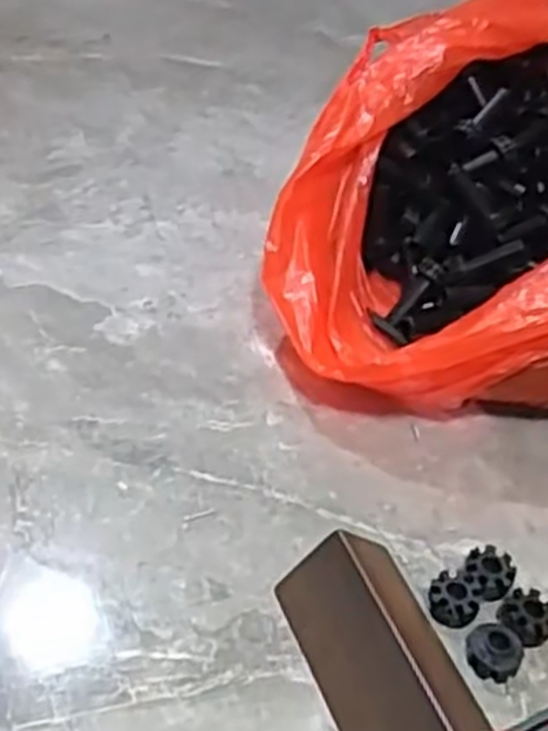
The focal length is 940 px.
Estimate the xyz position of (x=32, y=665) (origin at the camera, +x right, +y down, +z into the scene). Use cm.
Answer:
(-8.9, 10.9, 34.6)

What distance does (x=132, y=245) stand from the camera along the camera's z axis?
0.534m

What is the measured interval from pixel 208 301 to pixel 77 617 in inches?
7.66

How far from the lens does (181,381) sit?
0.458 meters

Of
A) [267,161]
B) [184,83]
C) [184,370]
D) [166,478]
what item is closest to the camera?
[166,478]

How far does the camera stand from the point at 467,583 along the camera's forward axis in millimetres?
379

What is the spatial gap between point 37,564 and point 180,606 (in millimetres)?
61

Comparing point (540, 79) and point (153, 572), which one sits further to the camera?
point (540, 79)

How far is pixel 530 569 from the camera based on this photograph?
398mm

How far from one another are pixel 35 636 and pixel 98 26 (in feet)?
1.789

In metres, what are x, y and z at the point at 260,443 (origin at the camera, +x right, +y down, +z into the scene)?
(-0.007, 0.035, 0.433)

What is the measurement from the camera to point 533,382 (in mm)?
428

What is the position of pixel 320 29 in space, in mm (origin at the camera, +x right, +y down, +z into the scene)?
(39, -280, 766)

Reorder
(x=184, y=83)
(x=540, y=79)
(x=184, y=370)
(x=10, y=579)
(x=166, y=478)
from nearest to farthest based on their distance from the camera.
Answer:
(x=10, y=579) → (x=166, y=478) → (x=184, y=370) → (x=540, y=79) → (x=184, y=83)

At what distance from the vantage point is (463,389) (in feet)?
1.394

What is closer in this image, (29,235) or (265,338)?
(265,338)

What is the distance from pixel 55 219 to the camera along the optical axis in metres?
0.547

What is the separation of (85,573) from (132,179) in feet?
0.943

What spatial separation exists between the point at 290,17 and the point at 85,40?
0.179 m

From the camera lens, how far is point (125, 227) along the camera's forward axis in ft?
1.786

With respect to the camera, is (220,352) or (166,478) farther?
(220,352)

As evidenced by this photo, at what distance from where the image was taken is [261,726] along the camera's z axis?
1.117ft

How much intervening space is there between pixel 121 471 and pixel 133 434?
2.3cm
